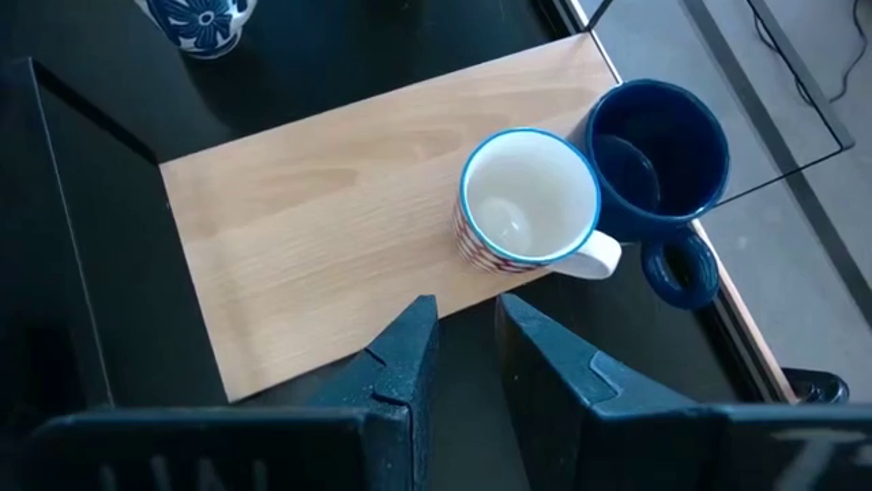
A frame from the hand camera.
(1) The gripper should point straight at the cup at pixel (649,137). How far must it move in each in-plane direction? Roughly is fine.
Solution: 0.16m to the right, 0.01m up
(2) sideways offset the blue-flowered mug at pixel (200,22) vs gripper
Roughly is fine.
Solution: 0.21m to the left
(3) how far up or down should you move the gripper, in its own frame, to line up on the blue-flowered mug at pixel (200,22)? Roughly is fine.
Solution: 0.10m up
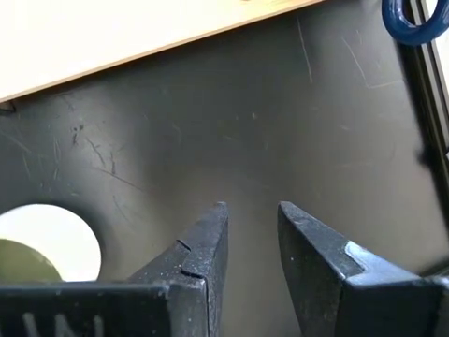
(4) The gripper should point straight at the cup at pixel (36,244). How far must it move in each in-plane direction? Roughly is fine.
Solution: 0.14m to the left, 0.06m down
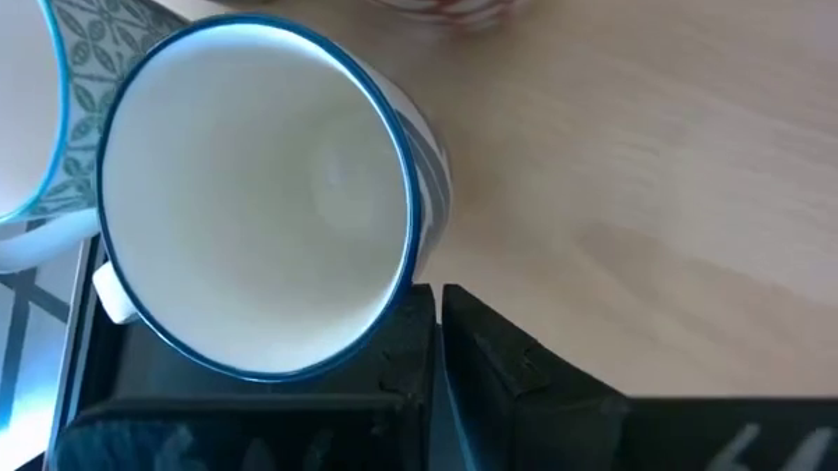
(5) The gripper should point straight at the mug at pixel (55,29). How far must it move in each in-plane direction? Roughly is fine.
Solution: 0.09m to the left, 0.06m up
